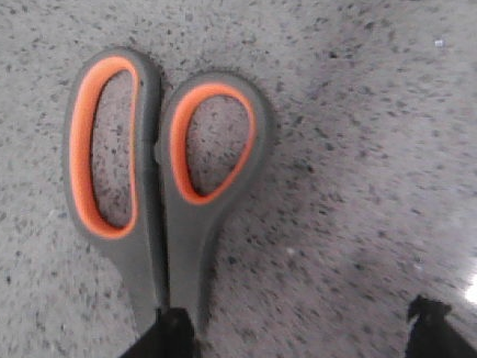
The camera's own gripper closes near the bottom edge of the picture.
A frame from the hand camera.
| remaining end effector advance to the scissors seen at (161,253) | 7.8 centimeters. |
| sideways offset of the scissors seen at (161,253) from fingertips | Left by 4.9 centimeters. |
